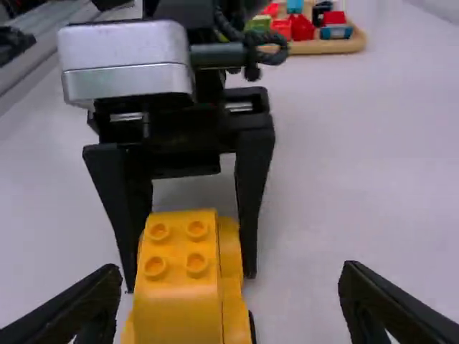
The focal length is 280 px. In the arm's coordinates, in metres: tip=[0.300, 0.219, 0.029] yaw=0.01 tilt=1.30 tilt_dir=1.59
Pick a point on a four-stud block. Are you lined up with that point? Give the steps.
Four-stud block: pixel (183, 251)
Where the gripper would land if it went straight down: (235, 322)
Error right in the picture ≈ -0.021 m
Error up in the picture ≈ 0.020 m
Picture right, in the arm's axes = (cos(yaw), sin(yaw)) = (cos(0.01), sin(0.01)) = (1.000, 0.010)
Picture up, in the arm's axes = (-sin(yaw), cos(yaw)) = (-0.010, 1.000)
Move = error right × picture right + error up × picture up = -0.021 × (1.000, 0.010) + 0.020 × (-0.010, 1.000) = (-0.021, 0.020) m
Goal = tip + move = (0.300, 0.219) + (-0.021, 0.020) = (0.279, 0.239) m
Distance to move = √((-0.021)² + 0.020²) = 0.029 m
Lined up (within 0.02 m)? 0.029 ≥ 0.02, so no
